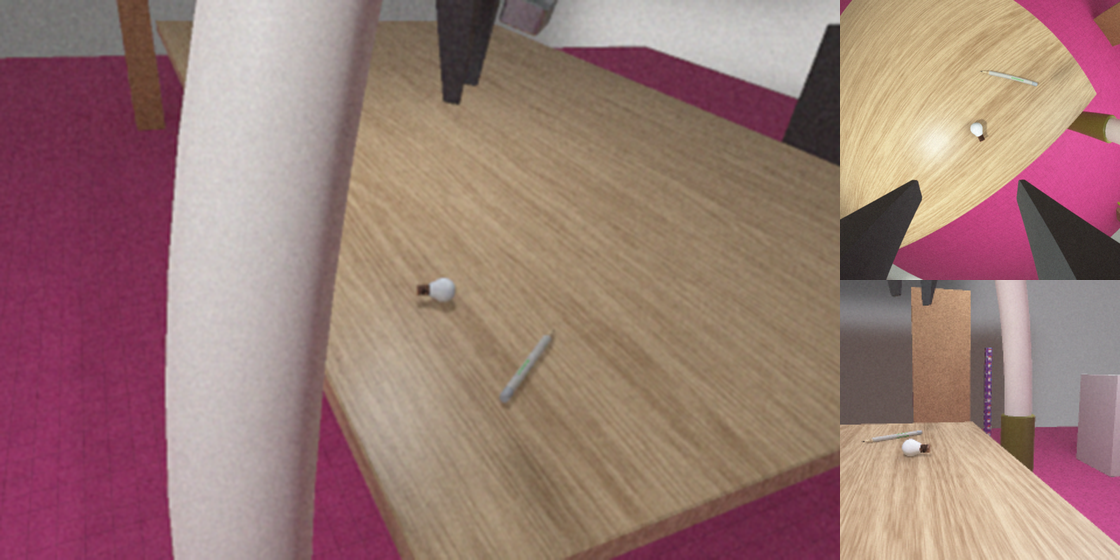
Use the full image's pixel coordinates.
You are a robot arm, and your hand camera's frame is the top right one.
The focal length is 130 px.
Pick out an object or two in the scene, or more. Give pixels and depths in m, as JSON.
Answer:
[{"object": "bulb", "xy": [977, 131], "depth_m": 0.281}, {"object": "pen", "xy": [1010, 77], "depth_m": 0.267}]

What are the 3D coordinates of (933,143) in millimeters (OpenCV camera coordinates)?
(-115, 9, 317)

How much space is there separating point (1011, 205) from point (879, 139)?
4.438ft

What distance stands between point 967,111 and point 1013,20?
26.8 centimetres

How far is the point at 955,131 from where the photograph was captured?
0.31 metres

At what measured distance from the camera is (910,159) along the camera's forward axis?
330 millimetres

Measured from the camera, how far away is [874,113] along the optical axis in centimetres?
30.2

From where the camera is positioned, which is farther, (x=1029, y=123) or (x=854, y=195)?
(x=854, y=195)

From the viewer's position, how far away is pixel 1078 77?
263mm

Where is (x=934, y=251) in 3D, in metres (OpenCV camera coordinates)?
(-0.762, 1.861, 1.607)

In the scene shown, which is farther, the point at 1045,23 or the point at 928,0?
the point at 1045,23

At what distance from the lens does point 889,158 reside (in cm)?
33.3

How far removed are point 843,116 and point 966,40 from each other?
1.629 feet

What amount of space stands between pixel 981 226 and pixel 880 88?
5.342ft

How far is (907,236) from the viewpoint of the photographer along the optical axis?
425 mm

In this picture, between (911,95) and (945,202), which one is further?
(945,202)

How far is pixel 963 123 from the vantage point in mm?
303

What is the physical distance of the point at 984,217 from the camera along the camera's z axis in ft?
4.39
